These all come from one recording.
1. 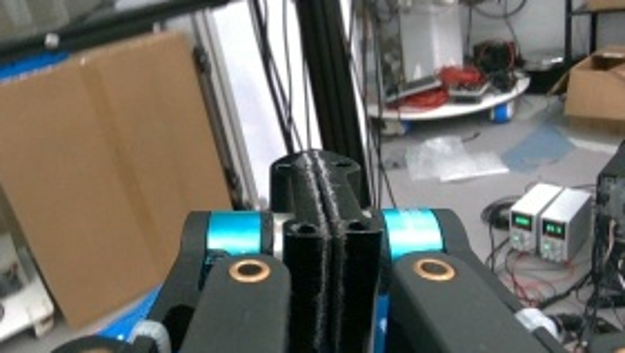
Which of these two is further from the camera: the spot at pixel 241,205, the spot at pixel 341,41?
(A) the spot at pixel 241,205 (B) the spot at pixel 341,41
(A)

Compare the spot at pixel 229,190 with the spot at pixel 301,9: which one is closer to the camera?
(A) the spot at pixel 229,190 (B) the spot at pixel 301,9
(B)

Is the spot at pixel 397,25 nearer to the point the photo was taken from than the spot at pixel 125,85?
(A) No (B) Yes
(A)

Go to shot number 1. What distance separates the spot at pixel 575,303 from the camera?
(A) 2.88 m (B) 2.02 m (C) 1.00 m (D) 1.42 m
(D)

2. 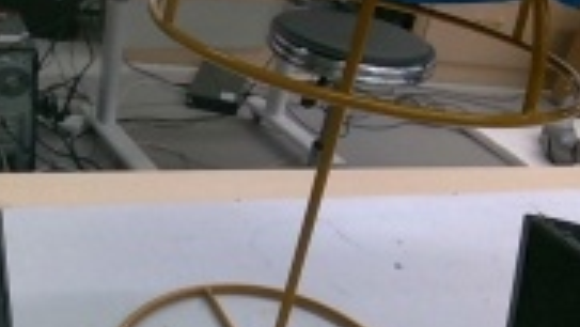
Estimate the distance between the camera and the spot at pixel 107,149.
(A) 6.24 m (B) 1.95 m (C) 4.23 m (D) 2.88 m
(B)

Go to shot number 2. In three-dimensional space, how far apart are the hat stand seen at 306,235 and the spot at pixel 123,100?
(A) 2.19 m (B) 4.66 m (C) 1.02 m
(A)

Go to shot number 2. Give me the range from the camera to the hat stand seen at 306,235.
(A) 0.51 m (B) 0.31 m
(B)

